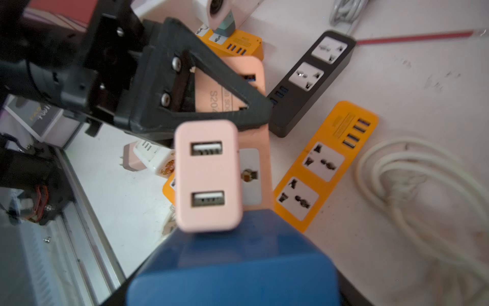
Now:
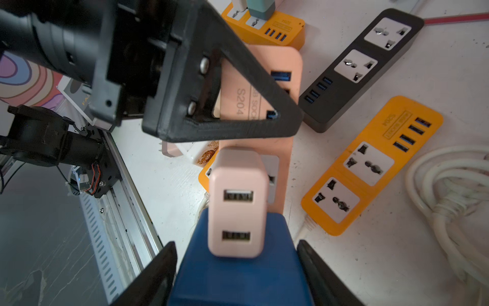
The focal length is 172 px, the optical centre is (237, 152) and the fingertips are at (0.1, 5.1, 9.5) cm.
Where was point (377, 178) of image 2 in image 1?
[331, 174]
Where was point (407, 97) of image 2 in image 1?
[349, 102]
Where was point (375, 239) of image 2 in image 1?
[337, 234]
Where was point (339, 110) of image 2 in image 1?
[296, 115]
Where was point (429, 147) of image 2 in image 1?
[370, 143]
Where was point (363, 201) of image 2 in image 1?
[321, 197]
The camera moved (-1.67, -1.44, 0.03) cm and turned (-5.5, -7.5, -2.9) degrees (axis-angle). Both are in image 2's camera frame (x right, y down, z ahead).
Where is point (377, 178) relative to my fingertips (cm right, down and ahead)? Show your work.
Same point in image 1: (331, 174)
Lens distortion: small
Without the rotation = (331, 174) rotated by (5.5, 7.5, 2.9) degrees = (361, 164)
Shift in x = 361 − 377 = -16 px
Pixels from centre = 361 − 237 = 124 px
Depth = (focal length × move right − pixels from centre × move ahead) / shift = (172 × (-1.67) − 124 × 0.03) / (-16) = (-287.24 − 3.72) / (-16) = -290.96 / (-16) = 18.2 cm
Right of the camera ≈ 14.9 cm
Down from the camera ≈ 2.6 cm
Offset = (right, down, depth) − fingertips = (14.9, 2.6, 18.2) − (0.1, 5.1, 9.5) = (14.8, -2.5, 8.7) cm
If I closed now, would that point be between the fingertips? no
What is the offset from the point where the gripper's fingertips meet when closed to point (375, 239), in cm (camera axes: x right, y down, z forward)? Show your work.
Same point in image 1: (337, 234)
Lens distortion: small
Without the rotation = (337, 234) rotated by (5.5, 7.5, 2.9) degrees = (360, 226)
Shift in x = 360 − 375 = -15 px
Pixels from centre = 360 − 237 = 123 px
Depth = (focal length × move right − pixels from centre × move ahead) / shift = (172 × (-1.67) − 123 × 0.03) / (-15) = (-287.24 − 3.69) / (-15) = -290.93 / (-15) = 19.4 cm
Right of the camera ≈ 15.8 cm
Down from the camera ≈ 9.2 cm
Offset = (right, down, depth) − fingertips = (15.8, 9.2, 19.4) − (0.1, 5.1, 9.5) = (15.7, 4.1, 9.9) cm
If I closed now, would that point be between the fingertips? no
